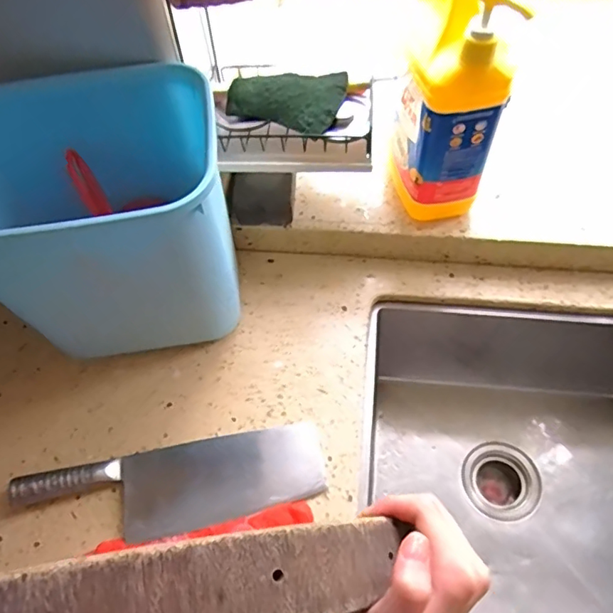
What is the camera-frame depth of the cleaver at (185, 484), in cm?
55.5
